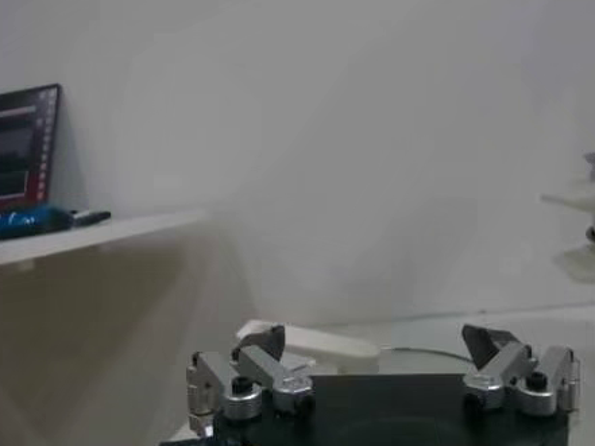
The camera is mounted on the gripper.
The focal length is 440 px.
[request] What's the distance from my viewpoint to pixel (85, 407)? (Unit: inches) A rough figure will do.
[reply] 33
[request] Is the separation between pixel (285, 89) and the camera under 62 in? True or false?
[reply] true
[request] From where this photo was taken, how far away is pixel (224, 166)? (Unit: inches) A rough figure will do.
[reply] 28
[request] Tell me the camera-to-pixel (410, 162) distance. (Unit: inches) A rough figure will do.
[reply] 25
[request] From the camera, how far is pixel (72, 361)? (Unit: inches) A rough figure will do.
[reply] 33
